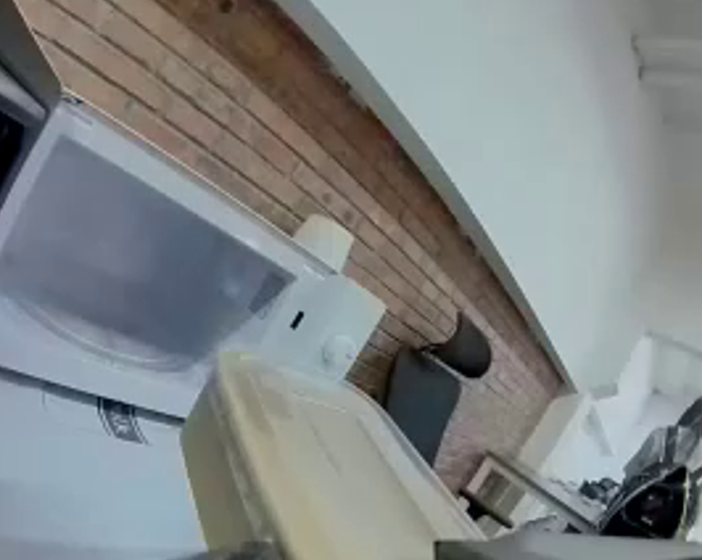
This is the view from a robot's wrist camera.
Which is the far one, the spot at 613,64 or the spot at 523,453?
spot at 523,453
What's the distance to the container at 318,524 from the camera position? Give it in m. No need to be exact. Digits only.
0.1
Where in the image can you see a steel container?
Not in frame.
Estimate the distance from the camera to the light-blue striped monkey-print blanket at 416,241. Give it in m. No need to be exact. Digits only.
No light-blue striped monkey-print blanket in this image.
